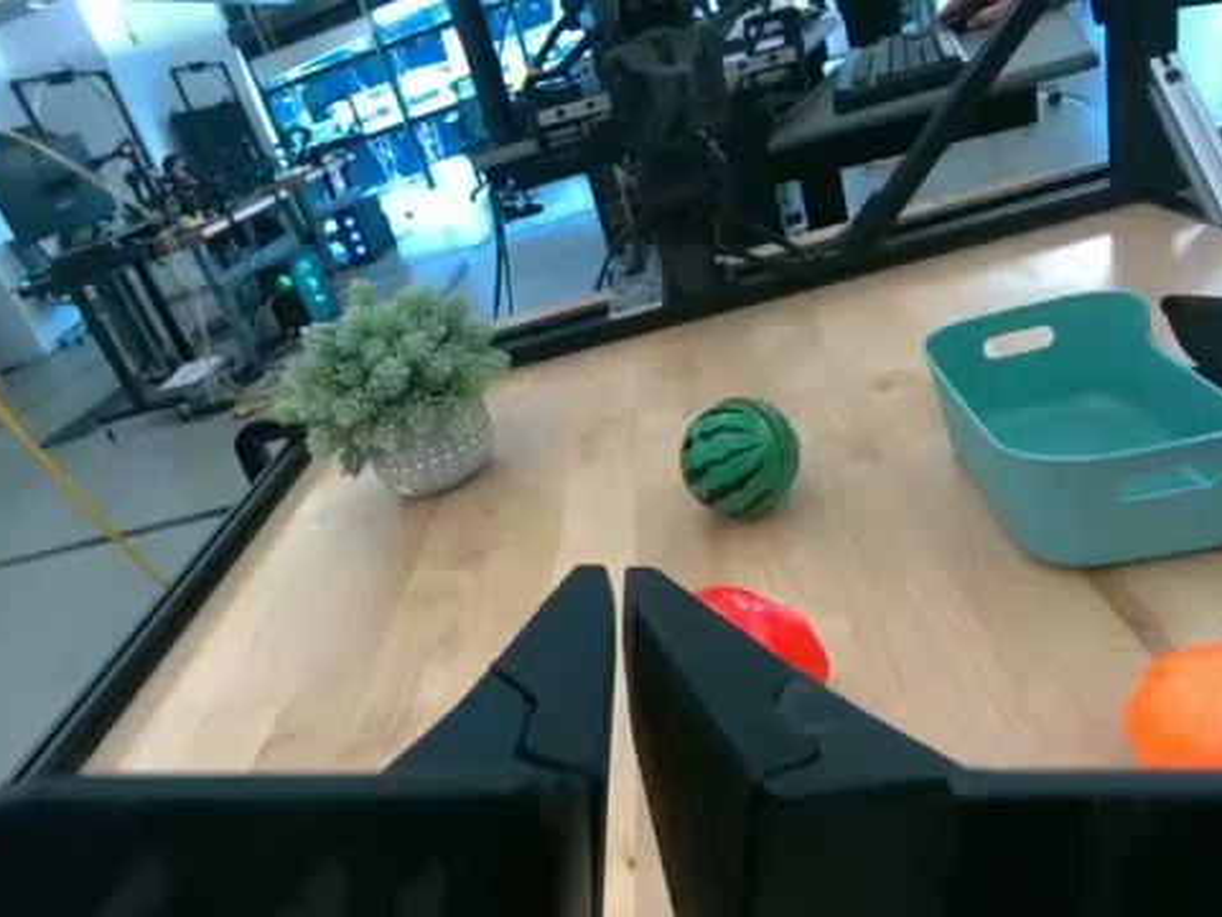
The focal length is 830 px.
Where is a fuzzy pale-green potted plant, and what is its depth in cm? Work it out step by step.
Position in the image: (383, 383)
Edge pixels: (289, 366), (481, 404)
Apparent span = √((481 − 289)² + (404 − 366)²) = 196 px
Actual span ≈ 13.0 cm
Distance = focal length × actual span ÷ apparent span = 830 × 13.0 ÷ 196 = 55.1 cm
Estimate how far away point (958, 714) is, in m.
0.297
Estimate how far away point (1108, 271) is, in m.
0.566
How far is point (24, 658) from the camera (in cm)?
245.2
